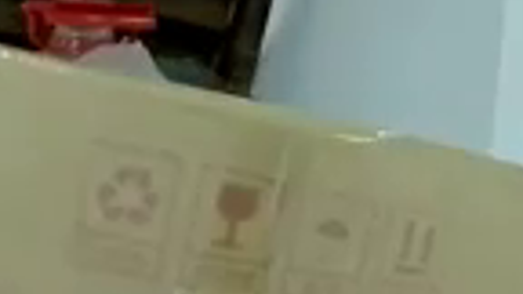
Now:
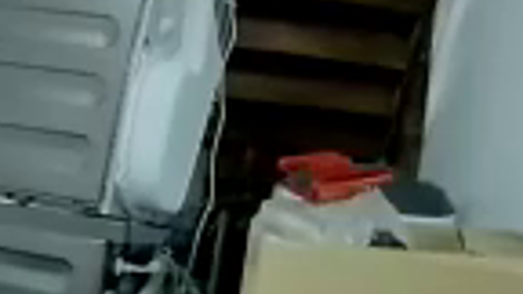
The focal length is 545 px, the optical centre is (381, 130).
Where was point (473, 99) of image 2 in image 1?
[311, 12]
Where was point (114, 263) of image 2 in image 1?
out of view
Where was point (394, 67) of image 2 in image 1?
out of view
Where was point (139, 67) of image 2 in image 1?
out of view
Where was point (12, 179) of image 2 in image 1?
out of view
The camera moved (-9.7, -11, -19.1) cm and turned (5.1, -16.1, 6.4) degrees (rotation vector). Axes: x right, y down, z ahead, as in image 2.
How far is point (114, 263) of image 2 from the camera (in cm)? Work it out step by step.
Same point in image 1: out of view, so can't triangulate
Depth by eye: about 74.1 cm
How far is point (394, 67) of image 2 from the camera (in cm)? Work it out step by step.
Same point in image 1: out of view, so can't triangulate
Depth by eye: about 228.9 cm
